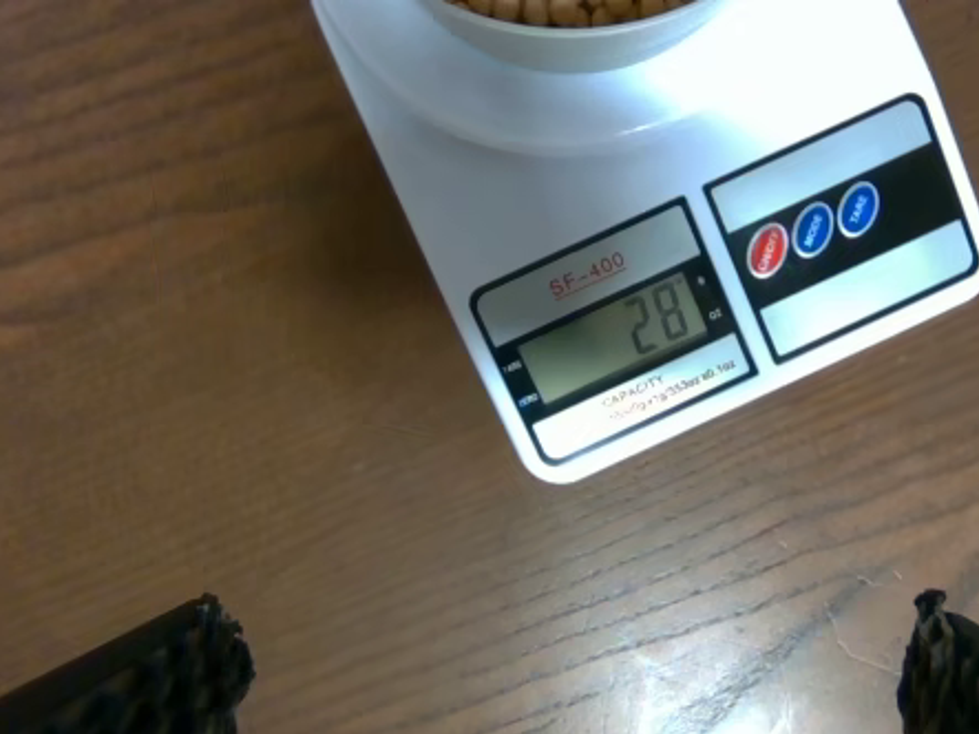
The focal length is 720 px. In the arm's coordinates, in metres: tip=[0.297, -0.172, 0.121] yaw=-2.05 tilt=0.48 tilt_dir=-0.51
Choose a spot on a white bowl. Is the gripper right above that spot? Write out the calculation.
White bowl: pixel (615, 45)
Where the gripper would land: (570, 515)
Error right in the picture ≈ 0.009 m
Error up in the picture ≈ 0.109 m
Picture right, in the arm's axes = (cos(yaw), sin(yaw)) = (cos(-2.05), sin(-2.05)) = (-0.461, -0.887)
Picture up, in the arm's axes = (-sin(yaw), cos(yaw)) = (0.887, -0.461)
Move = error right · picture right + error up · picture up = 0.009 · (-0.461, -0.887) + 0.109 · (0.887, -0.461) = (0.093, -0.058) m
Target = tip + move = (0.297, -0.172) + (0.093, -0.058) = (0.390, -0.230) m
Length of the move = √(0.093² + (-0.058)²) = 0.110 m
Lined up (within 0.02 m)? 0.110 ≥ 0.02, so no
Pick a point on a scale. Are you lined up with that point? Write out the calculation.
Scale: pixel (695, 217)
Where the gripper would land: (570, 515)
Error right in the picture ≈ 0.035 m
Error up in the picture ≈ 0.087 m
Picture right, in the arm's axes = (cos(yaw), sin(yaw)) = (cos(-2.05), sin(-2.05)) = (-0.461, -0.887)
Picture up, in the arm's axes = (-sin(yaw), cos(yaw)) = (0.887, -0.461)
Move = error right · picture right + error up · picture up = 0.035 · (-0.461, -0.887) + 0.087 · (0.887, -0.461) = (0.061, -0.071) m
Target = tip + move = (0.297, -0.172) + (0.061, -0.071) = (0.358, -0.243) m
Length of the move = √(0.061² + (-0.071)²) = 0.094 m
Lined up (within 0.02 m)? 0.094 ≥ 0.02, so no
